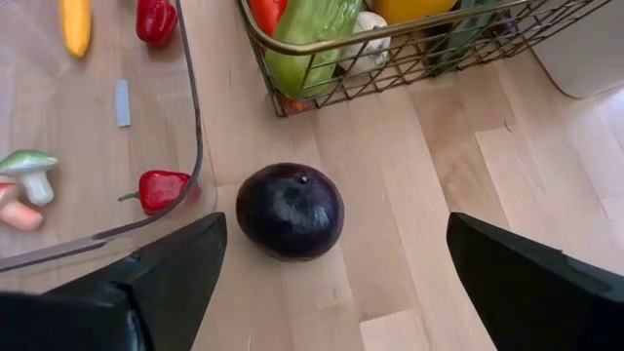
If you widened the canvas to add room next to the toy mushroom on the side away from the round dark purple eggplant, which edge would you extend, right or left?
Left.
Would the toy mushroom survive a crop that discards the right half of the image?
Yes.
